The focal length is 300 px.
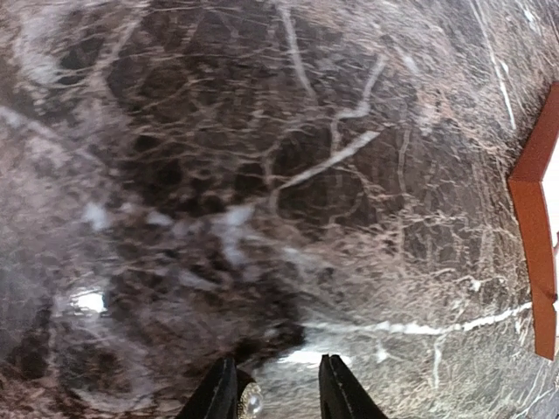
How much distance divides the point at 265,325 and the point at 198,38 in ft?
0.320

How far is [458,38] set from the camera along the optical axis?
4.77 inches

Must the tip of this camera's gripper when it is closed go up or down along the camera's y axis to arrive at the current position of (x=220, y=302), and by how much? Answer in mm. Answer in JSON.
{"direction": "up", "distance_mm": 24}

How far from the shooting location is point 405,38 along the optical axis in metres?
0.109

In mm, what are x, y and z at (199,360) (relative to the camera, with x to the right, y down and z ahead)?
(-25, 51, 91)

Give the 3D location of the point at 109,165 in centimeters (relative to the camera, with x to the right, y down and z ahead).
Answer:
(-4.8, -1.3, 7.9)

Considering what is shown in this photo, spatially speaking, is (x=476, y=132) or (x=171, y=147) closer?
(x=171, y=147)

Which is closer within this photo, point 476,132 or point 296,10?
point 296,10

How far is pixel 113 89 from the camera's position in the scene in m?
0.077

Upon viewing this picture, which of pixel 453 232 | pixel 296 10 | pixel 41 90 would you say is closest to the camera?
pixel 41 90

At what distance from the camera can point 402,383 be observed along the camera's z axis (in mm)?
124

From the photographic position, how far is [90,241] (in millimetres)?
78

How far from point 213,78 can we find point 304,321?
0.288 feet

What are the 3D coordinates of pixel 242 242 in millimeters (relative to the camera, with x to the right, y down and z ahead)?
(-9, 10, 93)

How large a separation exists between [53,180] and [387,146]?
11.6cm

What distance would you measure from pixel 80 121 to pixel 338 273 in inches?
3.93

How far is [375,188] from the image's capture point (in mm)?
107

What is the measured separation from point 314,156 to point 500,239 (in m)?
0.133

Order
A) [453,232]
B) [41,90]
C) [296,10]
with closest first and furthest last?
[41,90], [296,10], [453,232]

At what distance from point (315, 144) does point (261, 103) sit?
2.3 centimetres

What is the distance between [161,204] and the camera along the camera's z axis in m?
0.084

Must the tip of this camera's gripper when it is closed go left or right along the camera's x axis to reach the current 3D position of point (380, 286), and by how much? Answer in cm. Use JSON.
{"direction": "right", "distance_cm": 4.1}

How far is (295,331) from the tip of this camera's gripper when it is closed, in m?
0.015

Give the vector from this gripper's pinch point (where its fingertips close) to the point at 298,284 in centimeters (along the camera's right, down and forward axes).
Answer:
(0.6, -2.9, 0.8)

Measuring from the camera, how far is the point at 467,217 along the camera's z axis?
0.128 m

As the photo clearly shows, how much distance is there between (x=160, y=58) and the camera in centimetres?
8.0
